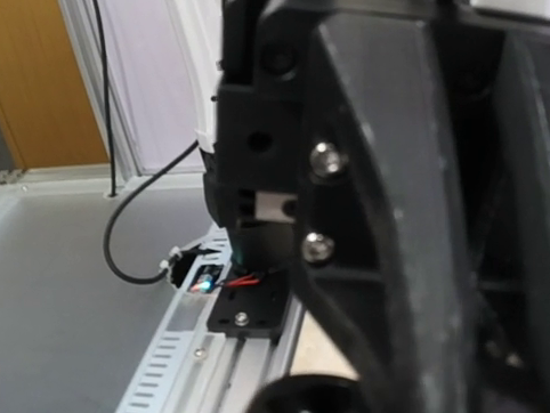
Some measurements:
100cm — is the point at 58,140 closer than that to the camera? no
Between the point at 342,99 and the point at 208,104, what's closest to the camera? point at 342,99
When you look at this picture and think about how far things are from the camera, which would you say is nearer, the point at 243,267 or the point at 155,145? point at 243,267
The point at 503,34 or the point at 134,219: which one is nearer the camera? point at 503,34
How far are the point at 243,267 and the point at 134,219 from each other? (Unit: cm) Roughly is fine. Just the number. 21
